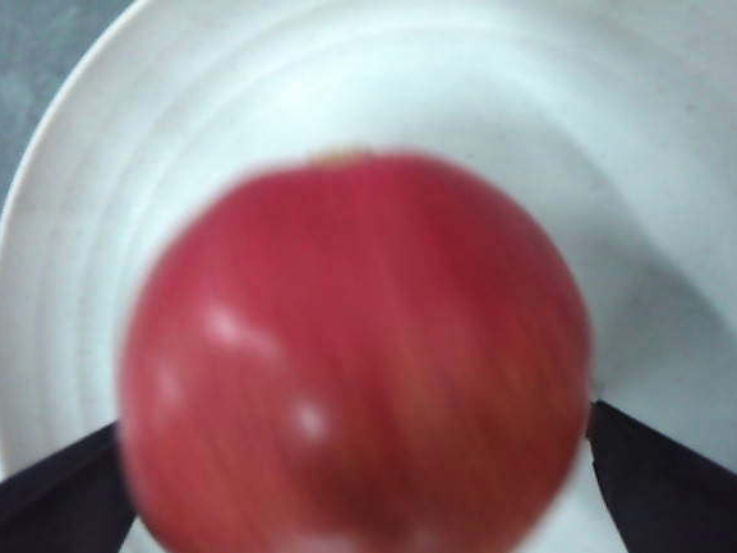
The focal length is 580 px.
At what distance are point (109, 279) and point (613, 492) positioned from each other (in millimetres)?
120

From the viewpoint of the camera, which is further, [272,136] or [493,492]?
[272,136]

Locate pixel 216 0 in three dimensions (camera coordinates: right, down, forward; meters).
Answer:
(-0.032, -0.058, 0.124)

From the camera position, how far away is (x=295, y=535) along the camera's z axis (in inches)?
2.77

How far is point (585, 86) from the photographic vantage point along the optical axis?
11.9 cm

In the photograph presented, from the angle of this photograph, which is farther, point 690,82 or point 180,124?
point 180,124

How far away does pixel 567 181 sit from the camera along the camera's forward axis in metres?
0.122

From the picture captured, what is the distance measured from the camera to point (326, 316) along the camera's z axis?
0.071 metres

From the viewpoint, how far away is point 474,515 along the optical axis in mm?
74

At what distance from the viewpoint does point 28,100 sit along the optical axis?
0.156 meters

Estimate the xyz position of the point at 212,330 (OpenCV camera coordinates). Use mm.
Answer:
(-20, 7, 73)

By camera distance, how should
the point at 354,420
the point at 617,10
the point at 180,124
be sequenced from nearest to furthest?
the point at 354,420 → the point at 617,10 → the point at 180,124

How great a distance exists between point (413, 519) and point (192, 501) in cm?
2.8

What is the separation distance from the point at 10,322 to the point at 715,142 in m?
0.161

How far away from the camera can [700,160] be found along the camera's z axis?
0.114 m

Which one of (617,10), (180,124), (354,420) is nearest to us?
(354,420)

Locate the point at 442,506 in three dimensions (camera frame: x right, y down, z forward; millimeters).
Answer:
(9, 29, 72)

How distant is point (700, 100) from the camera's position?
113mm

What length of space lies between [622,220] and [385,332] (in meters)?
0.072

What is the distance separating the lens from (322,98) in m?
0.135

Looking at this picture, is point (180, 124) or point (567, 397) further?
point (180, 124)

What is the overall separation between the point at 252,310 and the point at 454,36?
0.275 feet

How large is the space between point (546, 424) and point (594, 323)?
0.171ft
